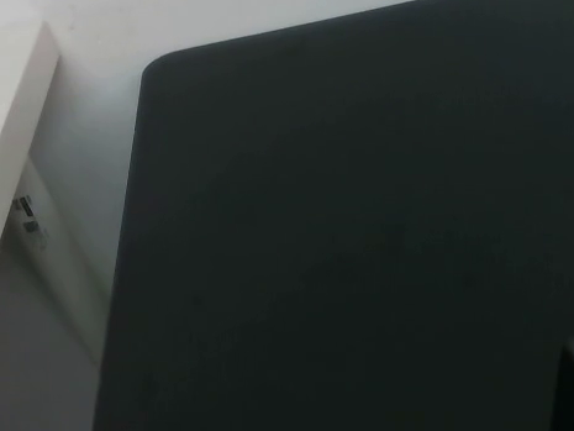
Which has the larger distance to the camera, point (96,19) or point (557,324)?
point (96,19)
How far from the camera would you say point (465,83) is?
Point (465,83) sits about 57.8cm away.
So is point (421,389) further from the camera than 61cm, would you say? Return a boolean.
false
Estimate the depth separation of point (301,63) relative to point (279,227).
15.8cm.
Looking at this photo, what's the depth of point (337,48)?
I'd estimate 65.7cm.
